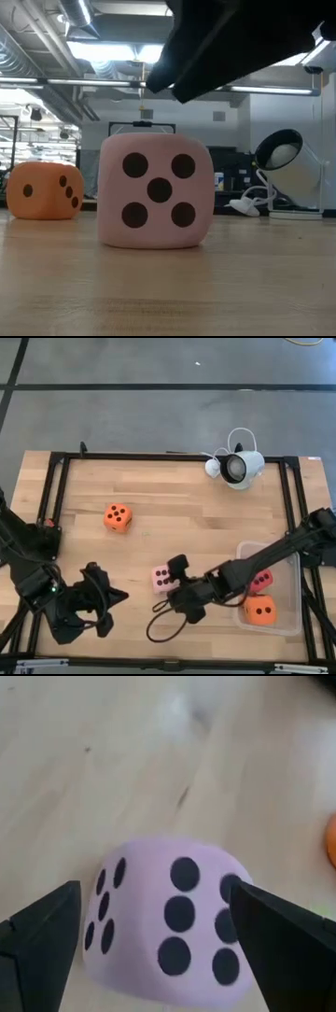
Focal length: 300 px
Give the two-axis move, ignoring depth, that centers the gripper on the pale pink die at (174, 919). No need to be exact. 9 mm to the right and 28 mm down
How far must the end effector move forward until its tips are level with the pale pink die at (174, 919)? No need to be exact. 26 mm
